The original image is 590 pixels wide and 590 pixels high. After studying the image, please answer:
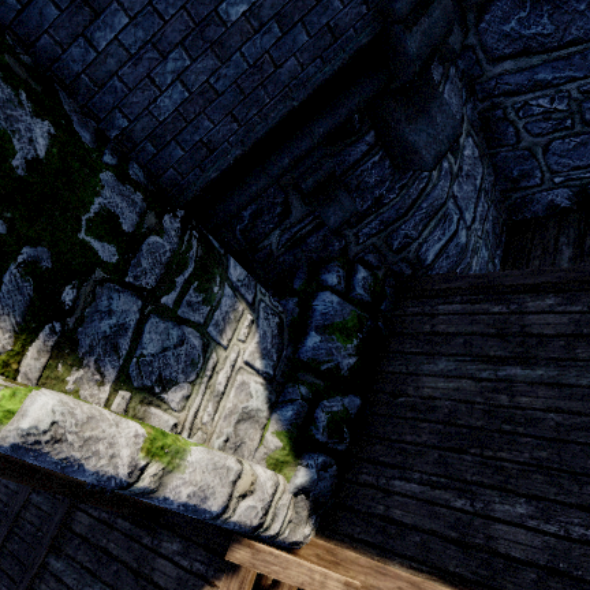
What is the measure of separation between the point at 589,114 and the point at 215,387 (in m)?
5.45

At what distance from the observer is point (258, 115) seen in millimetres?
3218

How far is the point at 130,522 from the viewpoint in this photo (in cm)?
429

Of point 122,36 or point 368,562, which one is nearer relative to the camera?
point 122,36

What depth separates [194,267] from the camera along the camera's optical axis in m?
3.25

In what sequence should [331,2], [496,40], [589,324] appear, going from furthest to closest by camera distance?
[496,40] > [589,324] > [331,2]

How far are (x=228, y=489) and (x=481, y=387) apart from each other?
7.55 ft

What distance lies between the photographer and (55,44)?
264 centimetres

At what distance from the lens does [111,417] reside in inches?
96.6

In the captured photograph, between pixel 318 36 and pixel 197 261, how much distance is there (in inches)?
66.8

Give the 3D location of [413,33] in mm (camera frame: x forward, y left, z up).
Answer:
(3176, -787, 1721)

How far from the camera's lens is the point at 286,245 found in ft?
14.6

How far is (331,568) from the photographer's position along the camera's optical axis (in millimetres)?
3432

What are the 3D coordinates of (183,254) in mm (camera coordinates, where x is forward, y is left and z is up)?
(3194, 805, 271)

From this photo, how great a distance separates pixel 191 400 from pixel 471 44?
5.04 m

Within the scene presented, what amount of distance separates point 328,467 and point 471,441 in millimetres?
1238

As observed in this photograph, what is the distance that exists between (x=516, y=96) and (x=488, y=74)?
1.49 feet

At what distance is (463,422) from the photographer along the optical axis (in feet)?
11.9

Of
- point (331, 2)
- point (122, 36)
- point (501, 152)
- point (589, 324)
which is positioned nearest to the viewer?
point (122, 36)

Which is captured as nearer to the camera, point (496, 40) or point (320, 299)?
point (320, 299)

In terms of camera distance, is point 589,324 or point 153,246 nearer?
point 153,246

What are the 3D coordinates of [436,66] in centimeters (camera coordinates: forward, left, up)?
(491, -147, 234)

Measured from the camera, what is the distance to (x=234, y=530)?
332 centimetres
